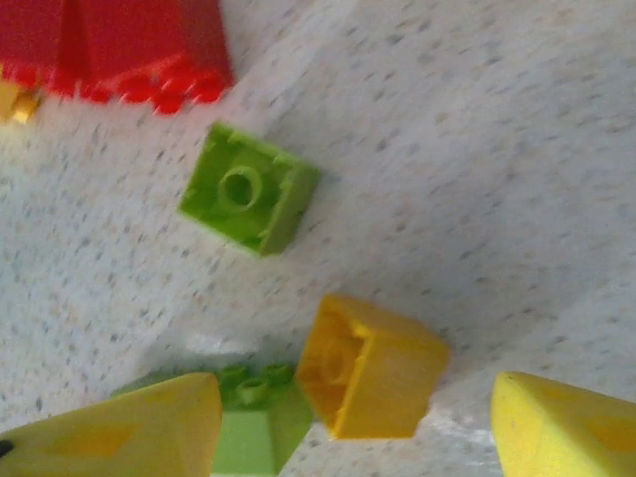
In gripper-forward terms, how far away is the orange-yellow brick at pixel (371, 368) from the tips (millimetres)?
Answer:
Roughly 20 millimetres.
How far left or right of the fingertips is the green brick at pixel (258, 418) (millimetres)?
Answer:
Left: 27 millimetres.
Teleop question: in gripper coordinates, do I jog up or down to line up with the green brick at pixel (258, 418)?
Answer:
Down.
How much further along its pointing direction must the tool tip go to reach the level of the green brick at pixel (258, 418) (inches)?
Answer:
Roughly 0.7 inches.
